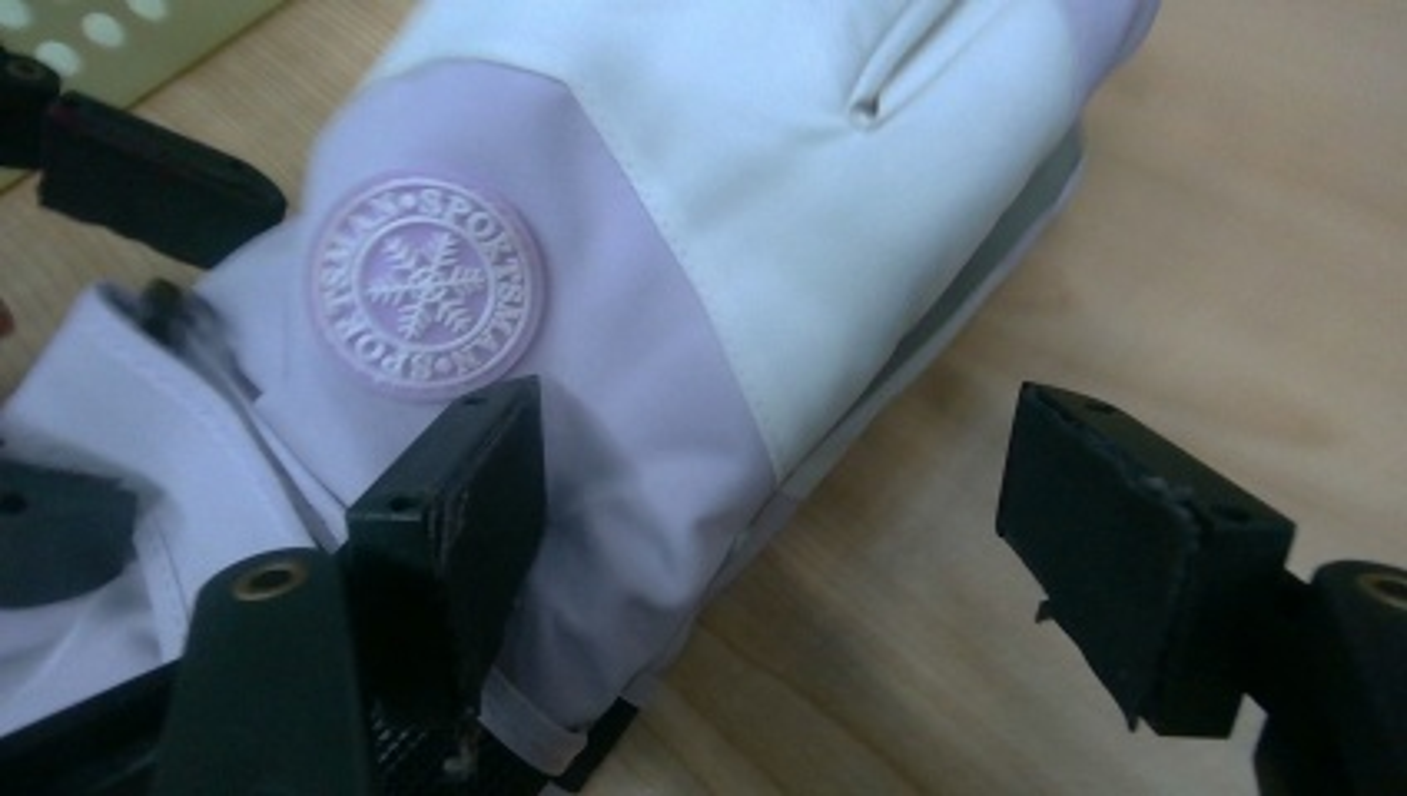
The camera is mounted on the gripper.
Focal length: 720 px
The width across the round snowflake badge at (429, 290) works out to 3.2 centimetres.
From where the picture was taken, the round snowflake badge at (429, 290) is about 10.9 centimetres away.
In this image, the depth of the glove at (665, 200) is roughly 11.2 centimetres.
A straight line from the round snowflake badge at (429, 290) to the glove at (665, 200) would be 3.8 centimetres long.
